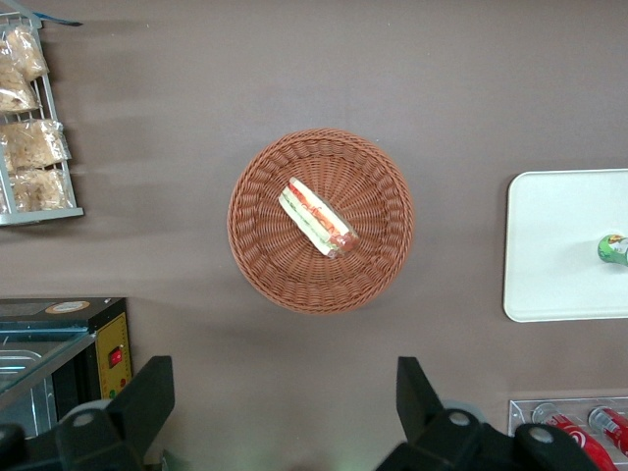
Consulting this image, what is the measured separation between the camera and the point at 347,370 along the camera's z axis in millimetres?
664

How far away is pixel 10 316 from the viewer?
1.768ft

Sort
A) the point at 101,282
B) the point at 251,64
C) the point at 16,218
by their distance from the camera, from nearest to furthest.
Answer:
the point at 16,218, the point at 251,64, the point at 101,282

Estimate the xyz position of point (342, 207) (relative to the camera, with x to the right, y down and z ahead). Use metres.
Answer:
(0.042, -0.053, 0.609)

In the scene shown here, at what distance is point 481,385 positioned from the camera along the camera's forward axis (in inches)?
26.64

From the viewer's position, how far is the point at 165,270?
2.079 feet

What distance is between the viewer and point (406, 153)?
24.01 inches

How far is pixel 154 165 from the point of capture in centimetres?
60.5

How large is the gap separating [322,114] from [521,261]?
0.41m

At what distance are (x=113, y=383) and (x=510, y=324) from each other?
67.6 cm

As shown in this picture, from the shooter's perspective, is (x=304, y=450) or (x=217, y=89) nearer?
(x=217, y=89)

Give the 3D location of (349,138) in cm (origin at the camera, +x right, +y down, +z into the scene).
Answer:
(4.8, -14.9, 55.8)

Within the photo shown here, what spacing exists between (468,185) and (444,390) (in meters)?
0.38

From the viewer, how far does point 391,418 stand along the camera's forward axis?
704 mm

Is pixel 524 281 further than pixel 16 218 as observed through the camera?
Yes

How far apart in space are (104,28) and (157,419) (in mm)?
640

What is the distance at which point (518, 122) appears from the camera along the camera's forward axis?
0.60 metres

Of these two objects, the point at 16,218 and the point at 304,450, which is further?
the point at 304,450

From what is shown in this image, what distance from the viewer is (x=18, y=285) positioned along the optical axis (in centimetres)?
63.0

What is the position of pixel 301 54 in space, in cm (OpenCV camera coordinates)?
(-2.3, -28.6, 58.2)

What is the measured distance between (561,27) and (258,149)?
1.647ft

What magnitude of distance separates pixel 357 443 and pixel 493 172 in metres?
0.53

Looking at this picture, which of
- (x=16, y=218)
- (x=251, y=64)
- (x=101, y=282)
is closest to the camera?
(x=16, y=218)
